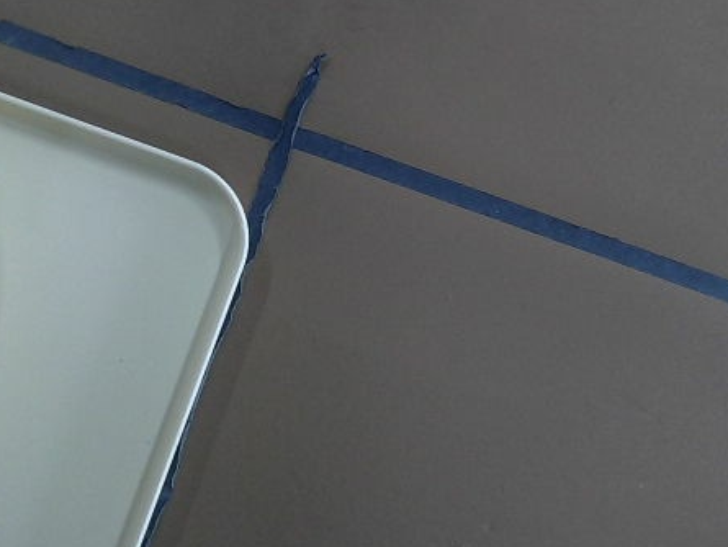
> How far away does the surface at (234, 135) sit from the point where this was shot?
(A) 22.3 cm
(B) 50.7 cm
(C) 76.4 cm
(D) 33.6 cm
(D)
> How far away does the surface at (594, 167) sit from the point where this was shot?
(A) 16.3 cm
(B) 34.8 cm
(B)
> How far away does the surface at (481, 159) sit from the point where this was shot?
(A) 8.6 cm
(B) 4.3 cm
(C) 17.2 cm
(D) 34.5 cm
(D)
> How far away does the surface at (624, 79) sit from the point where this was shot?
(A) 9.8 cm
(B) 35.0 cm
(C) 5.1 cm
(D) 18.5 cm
(B)
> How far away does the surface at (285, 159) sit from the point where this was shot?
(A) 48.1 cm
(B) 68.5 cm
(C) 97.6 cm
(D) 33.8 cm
(D)
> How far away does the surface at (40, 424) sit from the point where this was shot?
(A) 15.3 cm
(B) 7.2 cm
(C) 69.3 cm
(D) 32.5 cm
(D)
